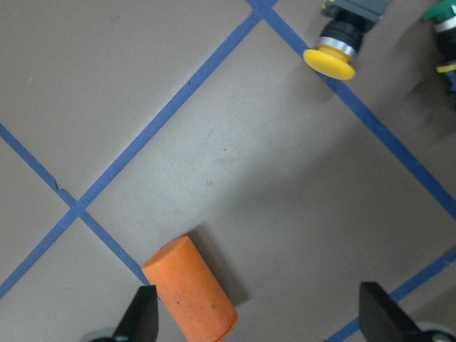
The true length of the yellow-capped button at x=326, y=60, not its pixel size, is 3.7 cm.
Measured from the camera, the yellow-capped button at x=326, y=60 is 22.0 cm away.
